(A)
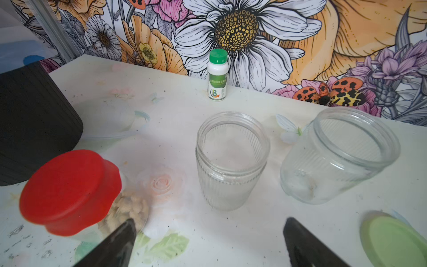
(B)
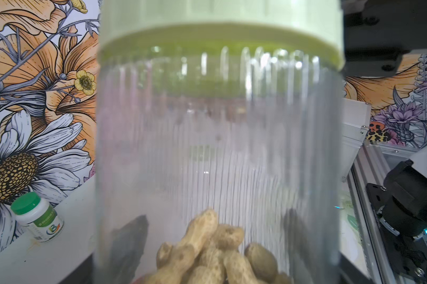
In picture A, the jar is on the left.
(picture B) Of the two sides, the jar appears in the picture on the left.
